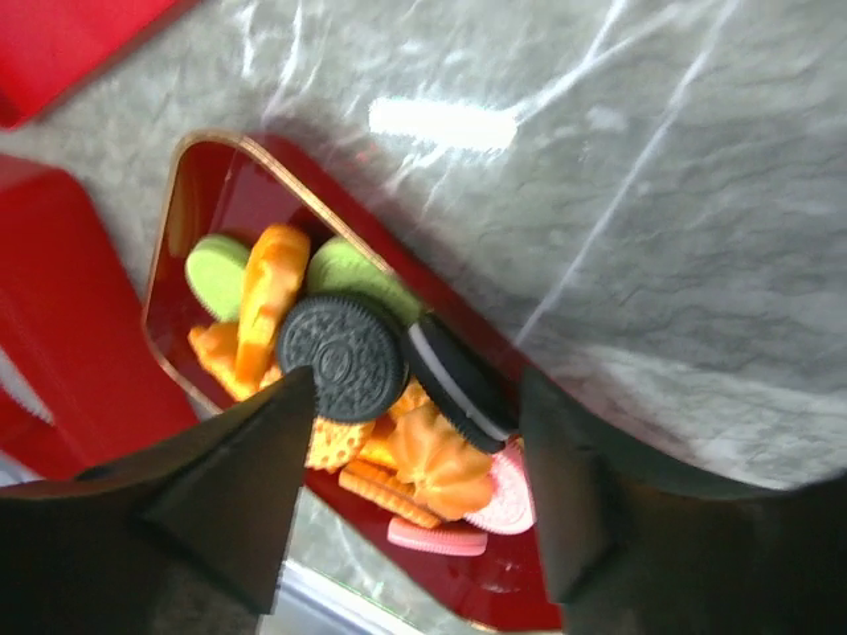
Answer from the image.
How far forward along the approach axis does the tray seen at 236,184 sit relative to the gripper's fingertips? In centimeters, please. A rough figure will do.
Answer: 7 centimeters
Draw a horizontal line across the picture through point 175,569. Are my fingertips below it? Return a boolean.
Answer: False
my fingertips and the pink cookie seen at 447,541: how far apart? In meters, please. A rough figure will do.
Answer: 0.10 meters
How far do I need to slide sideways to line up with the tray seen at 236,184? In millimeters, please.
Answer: 66 millimeters to the left
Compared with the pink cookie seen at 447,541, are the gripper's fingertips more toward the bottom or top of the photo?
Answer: Top
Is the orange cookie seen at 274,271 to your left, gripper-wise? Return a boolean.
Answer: True
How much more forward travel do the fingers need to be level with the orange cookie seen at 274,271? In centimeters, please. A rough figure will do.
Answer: 3 centimeters
